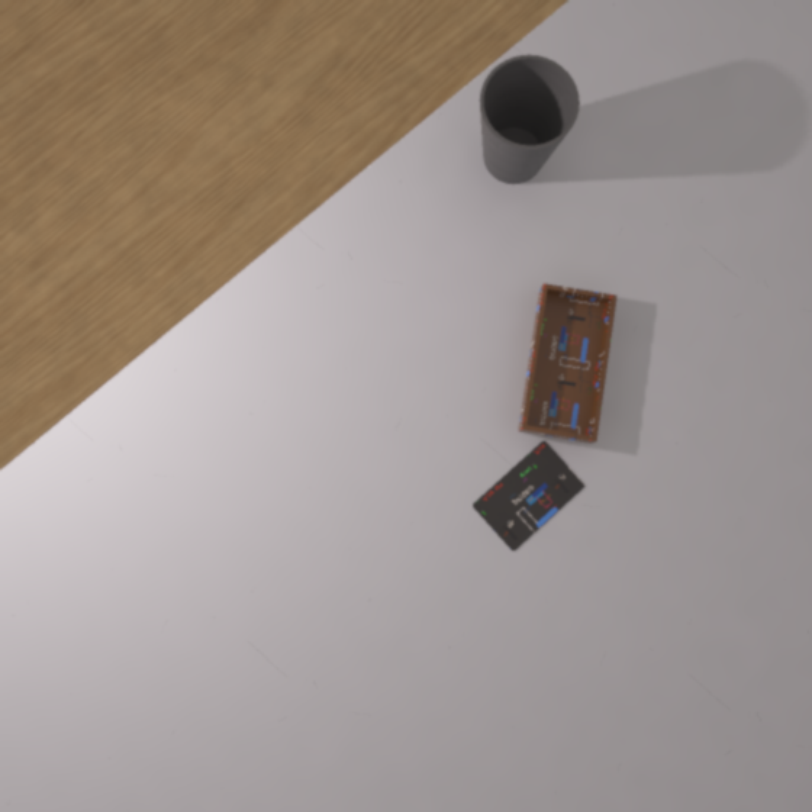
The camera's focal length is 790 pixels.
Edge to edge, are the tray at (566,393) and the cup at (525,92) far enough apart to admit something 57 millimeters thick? yep
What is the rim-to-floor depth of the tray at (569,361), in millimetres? 17 millimeters
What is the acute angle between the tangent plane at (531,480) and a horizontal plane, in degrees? 0°
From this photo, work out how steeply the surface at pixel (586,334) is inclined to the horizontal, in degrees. 0°
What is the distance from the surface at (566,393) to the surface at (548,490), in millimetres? 86 millimeters
